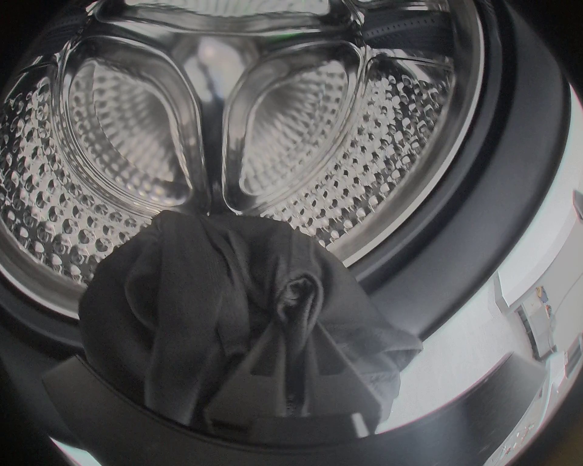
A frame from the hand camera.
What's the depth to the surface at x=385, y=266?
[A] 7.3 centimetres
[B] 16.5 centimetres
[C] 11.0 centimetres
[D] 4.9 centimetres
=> C
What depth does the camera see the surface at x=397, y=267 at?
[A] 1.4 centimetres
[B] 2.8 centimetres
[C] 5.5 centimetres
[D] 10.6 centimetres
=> D
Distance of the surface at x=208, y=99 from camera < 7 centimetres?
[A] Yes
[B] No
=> B
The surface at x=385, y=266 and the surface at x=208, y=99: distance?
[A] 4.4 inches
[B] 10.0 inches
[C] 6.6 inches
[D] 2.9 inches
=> B
